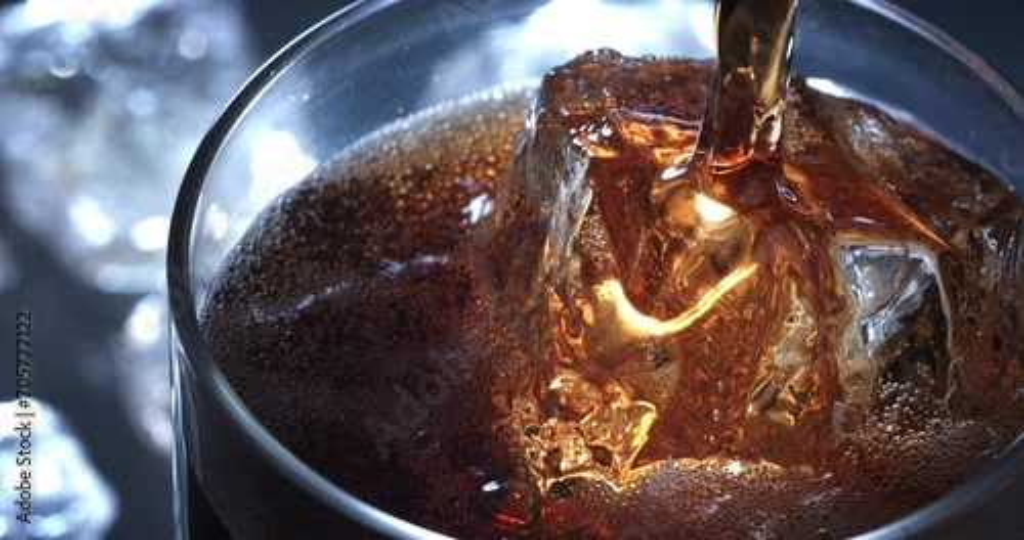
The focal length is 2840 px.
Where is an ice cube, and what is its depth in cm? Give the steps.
Pixel: (893, 316)
Edge pixels: (883, 242), (900, 381)
Apparent size = √((900 - 883)² + (381 - 242)²) = 140 px
True size ≈ 1.3 cm
Depth = focal length · true size / apparent size = 2840 · 1.3 / 140 = 26.4 cm
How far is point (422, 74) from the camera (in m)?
0.292
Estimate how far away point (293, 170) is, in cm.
27.9
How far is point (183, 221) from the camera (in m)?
0.255
